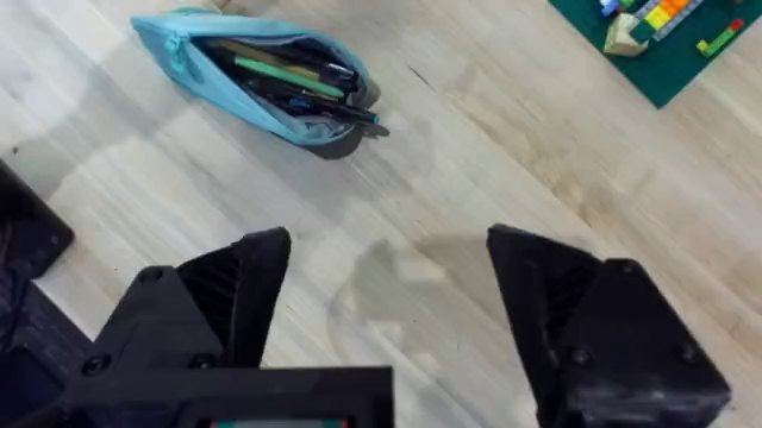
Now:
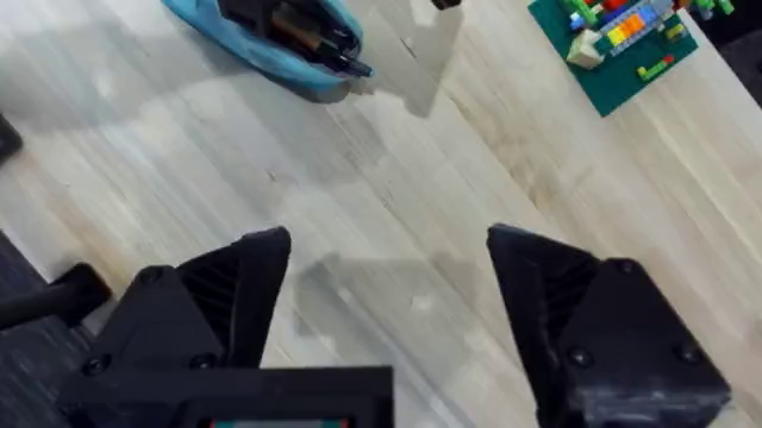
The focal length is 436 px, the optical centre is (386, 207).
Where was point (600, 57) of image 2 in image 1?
[642, 44]
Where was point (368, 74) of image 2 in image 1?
[373, 121]
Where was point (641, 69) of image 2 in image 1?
[701, 43]
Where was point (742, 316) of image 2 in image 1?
out of view
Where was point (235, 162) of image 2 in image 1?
[260, 224]
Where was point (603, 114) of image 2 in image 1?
[659, 106]
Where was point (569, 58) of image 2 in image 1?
[607, 49]
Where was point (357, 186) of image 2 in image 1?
[384, 230]
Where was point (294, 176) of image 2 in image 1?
[319, 230]
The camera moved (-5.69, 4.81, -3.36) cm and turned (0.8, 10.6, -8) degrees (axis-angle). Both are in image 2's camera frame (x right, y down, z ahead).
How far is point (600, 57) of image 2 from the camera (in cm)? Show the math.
Match in image 1: (642, 44)
Lens distortion: small
Corrected for the turn = (642, 44) rotated by (-0.8, -10.6, 8) degrees = (560, 93)
Parallax in x = 560 - 600 = -40 px
Pixels from centre = 560 - 386 = 174 px
Depth = (focal length * move right - pixels from centre * move ahead) / parallax = (436 * (-5.69) - 174 * (-3.36)) / (-40) = (-2480.84 - (-584.64)) / (-40) = -1896.2 / (-40) = 47.4 cm
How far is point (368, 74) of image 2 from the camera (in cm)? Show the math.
Match in image 1: (373, 121)
Lens distortion: small
Corrected for the turn = (373, 121) rotated by (-0.8, -10.6, 8) degrees = (303, 119)
Parallax in x = 303 - 368 = -65 px
Pixels from centre = 303 - 386 = -83 px
Depth = (focal length * move right - pixels from centre * move ahead) / parallax = (436 * (-5.69) - (-83) * (-3.36)) / (-65) = (-2480.84 - 278.88) / (-65) = -2759.72 / (-65) = 42.5 cm
